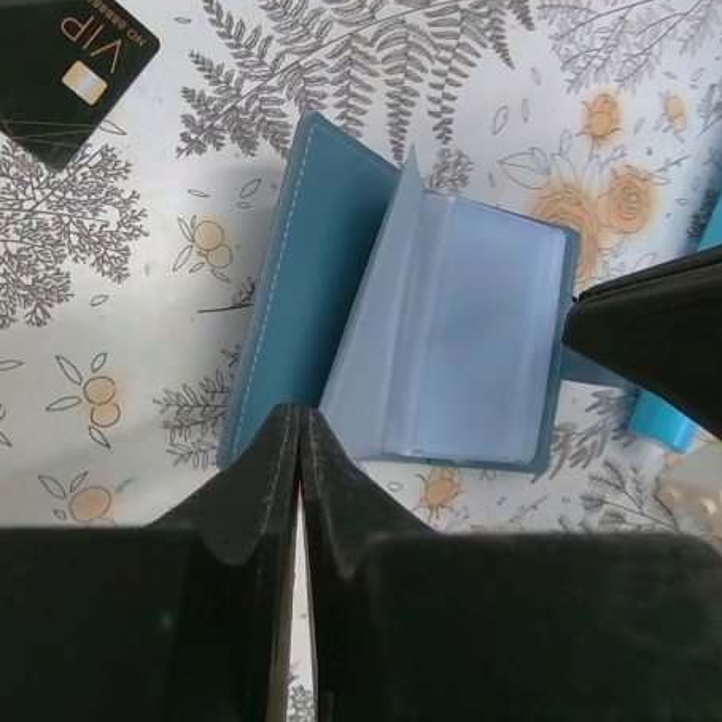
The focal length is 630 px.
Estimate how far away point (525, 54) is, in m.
0.250
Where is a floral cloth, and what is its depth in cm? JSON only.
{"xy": [26, 328], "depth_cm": 18.8}
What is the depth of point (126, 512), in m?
0.204
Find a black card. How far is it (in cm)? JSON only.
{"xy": [19, 37], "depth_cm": 18.1}
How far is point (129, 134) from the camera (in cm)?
19.5
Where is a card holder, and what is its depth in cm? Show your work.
Pixel: (447, 371)
Opposite edges: (429, 462), (470, 201)
Size in pixels = √((470 - 429)² + (462 - 201)²) = 264 px
Physical size ≈ 9.9 cm
Distance = focal length × physical size / size in pixels = 630 × 9.9 / 264 = 23.6 cm
